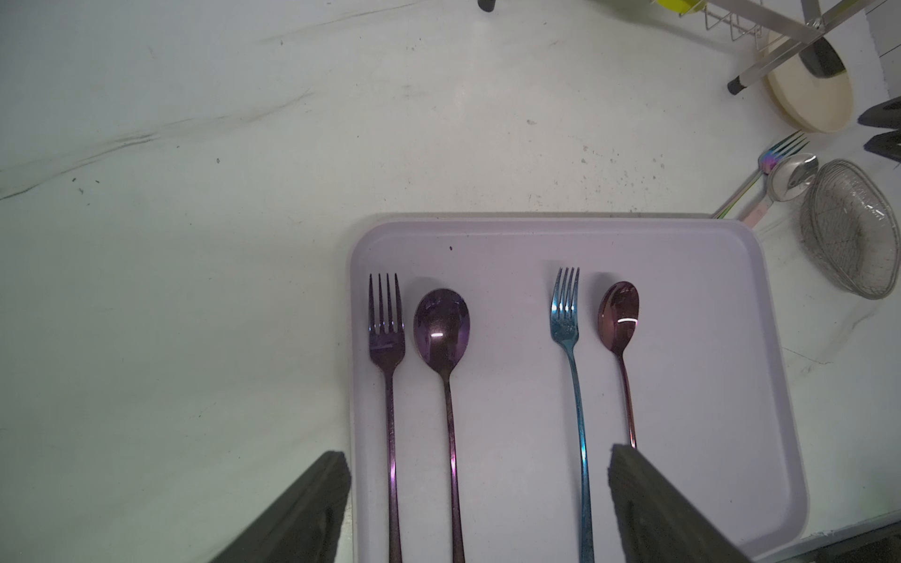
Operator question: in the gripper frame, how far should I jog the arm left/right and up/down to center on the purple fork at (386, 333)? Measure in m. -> It's 0.047 m to the left and 0.039 m down in the gripper's frame.
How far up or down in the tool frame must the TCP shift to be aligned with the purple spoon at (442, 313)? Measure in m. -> It's 0.028 m down.
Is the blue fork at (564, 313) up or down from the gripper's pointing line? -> In the end effector's frame, pointing straight at the blue fork at (564, 313) requires the gripper to move down.
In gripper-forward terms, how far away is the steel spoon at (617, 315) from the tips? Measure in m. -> That'd be 0.152 m.
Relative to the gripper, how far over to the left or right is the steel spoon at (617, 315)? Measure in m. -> Estimate: 0.130 m to the right.
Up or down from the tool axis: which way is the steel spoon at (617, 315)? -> Go down.
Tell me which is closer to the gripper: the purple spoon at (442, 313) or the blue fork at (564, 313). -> It would be the purple spoon.
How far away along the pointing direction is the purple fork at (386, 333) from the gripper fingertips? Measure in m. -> Roughly 0.114 m.
